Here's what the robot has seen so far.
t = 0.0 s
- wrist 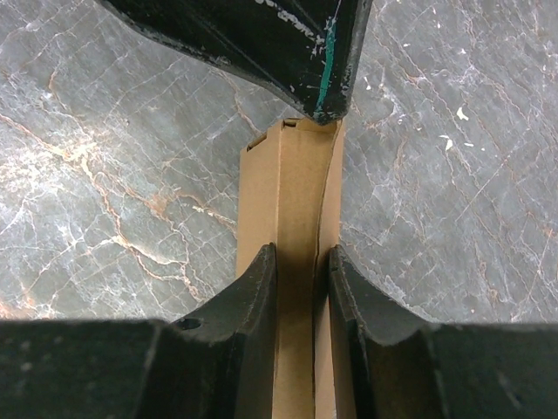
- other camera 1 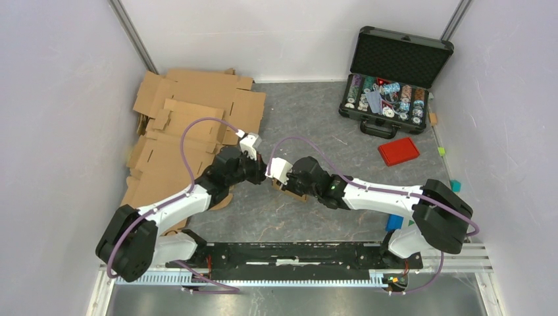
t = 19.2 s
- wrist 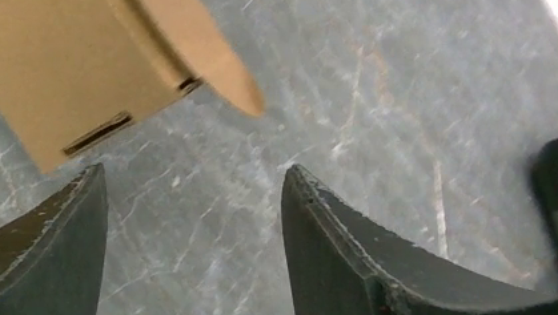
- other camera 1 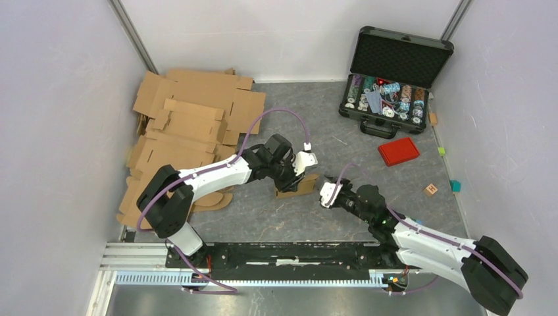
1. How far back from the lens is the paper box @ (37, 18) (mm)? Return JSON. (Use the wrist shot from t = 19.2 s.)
{"answer_mm": 149}
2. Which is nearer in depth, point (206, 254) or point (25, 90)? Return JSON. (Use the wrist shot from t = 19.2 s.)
{"answer": "point (25, 90)"}
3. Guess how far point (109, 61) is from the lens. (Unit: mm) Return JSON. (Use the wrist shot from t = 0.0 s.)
{"answer_mm": 210}
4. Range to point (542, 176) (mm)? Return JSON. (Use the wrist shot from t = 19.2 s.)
{"answer_mm": 440}
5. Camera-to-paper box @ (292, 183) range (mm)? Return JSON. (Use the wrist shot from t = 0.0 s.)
{"answer_mm": 144}
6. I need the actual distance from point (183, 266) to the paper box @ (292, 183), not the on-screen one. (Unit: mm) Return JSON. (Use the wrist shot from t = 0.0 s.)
{"answer_mm": 103}
